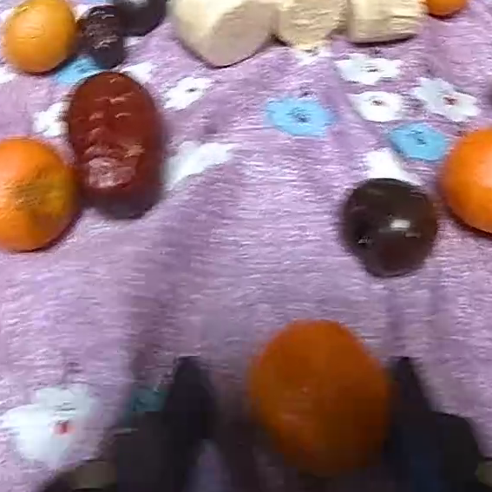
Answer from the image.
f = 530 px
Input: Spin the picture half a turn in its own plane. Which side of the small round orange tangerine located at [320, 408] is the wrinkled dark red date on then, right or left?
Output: right
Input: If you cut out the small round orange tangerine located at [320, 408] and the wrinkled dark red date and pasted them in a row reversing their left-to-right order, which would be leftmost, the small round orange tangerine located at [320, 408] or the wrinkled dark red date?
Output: the small round orange tangerine
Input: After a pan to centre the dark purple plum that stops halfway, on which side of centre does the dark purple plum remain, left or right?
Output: right
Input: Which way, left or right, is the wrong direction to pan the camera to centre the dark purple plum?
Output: left
